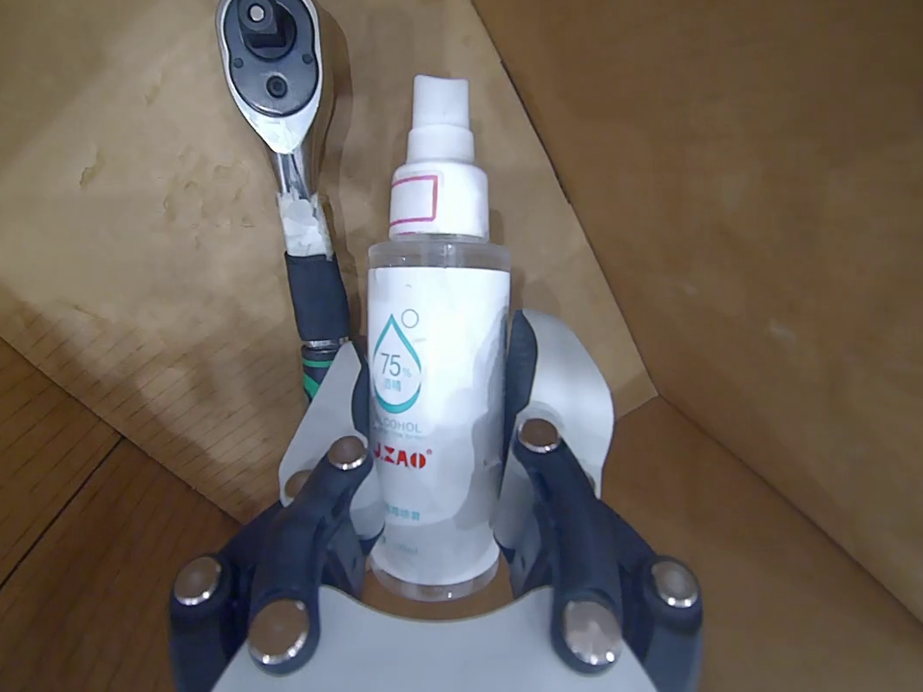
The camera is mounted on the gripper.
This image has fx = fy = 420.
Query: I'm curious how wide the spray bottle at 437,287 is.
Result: 1.5in.
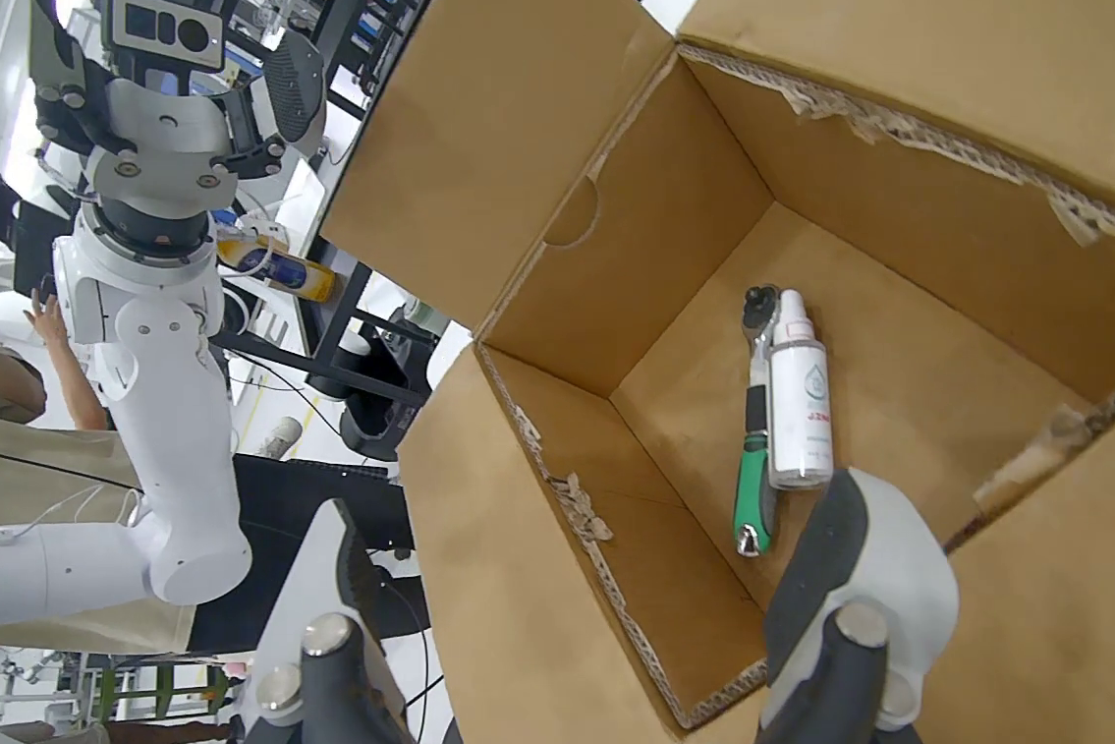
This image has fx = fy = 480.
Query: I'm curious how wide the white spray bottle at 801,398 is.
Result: 1.5in.
